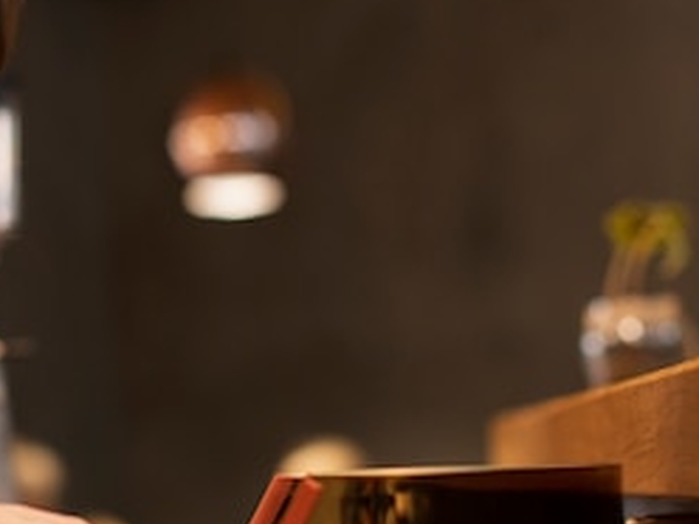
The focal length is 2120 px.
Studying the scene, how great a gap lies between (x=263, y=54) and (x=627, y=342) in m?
3.55

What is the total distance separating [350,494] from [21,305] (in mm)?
6285

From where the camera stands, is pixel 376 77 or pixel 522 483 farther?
pixel 376 77

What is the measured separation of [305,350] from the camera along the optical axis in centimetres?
759

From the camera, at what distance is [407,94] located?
746 centimetres

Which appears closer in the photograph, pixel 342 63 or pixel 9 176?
pixel 9 176

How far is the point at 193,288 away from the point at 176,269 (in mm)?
104

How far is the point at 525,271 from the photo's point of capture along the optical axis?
23.7 feet

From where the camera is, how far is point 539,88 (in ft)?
23.8

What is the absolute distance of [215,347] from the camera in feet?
25.4

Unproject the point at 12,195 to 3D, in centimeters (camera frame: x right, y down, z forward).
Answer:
(-51, -10, 316)

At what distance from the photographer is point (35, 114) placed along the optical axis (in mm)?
7495

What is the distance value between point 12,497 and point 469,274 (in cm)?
442

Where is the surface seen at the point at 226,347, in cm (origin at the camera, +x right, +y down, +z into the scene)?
(-45, 31, 774)

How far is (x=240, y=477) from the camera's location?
771cm

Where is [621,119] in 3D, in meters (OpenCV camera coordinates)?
(0.89, -0.47, 7.14)

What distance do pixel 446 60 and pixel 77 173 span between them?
1.44 m

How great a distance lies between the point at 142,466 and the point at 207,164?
2308mm

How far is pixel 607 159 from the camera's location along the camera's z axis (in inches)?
282

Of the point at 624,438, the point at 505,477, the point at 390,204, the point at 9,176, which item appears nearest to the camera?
the point at 505,477

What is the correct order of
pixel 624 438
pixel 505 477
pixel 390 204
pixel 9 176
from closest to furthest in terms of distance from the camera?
pixel 505 477, pixel 624 438, pixel 9 176, pixel 390 204

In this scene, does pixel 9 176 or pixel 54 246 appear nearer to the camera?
pixel 9 176

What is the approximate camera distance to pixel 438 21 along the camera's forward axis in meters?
7.43
